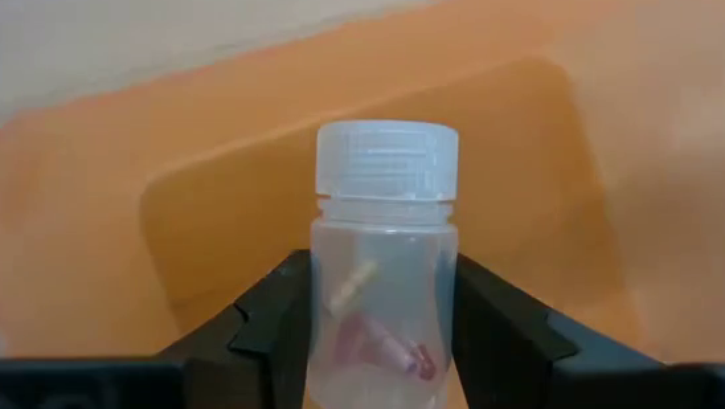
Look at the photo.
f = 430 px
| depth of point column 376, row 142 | 9.2 cm |
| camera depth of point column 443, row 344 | 9.5 cm |
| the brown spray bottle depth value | Not found |
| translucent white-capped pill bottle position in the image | column 384, row 295 |
